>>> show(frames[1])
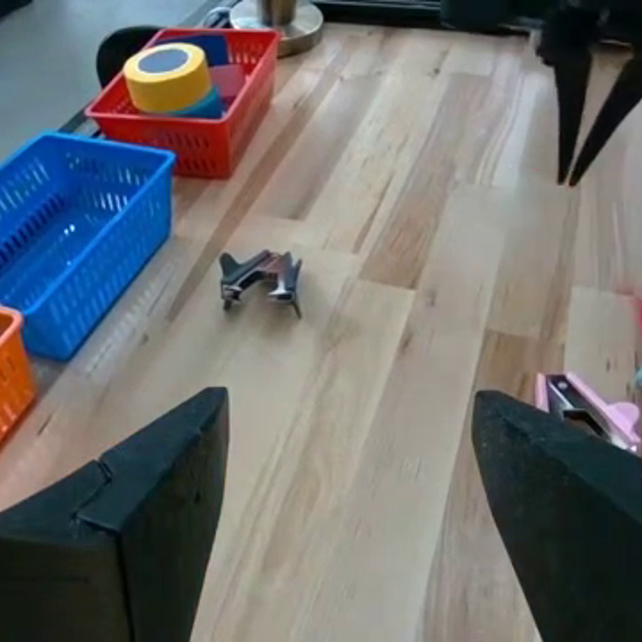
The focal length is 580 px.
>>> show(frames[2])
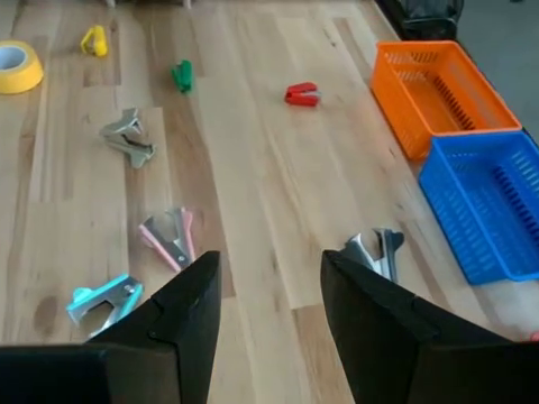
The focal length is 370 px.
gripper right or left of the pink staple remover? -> right
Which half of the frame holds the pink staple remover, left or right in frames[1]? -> right
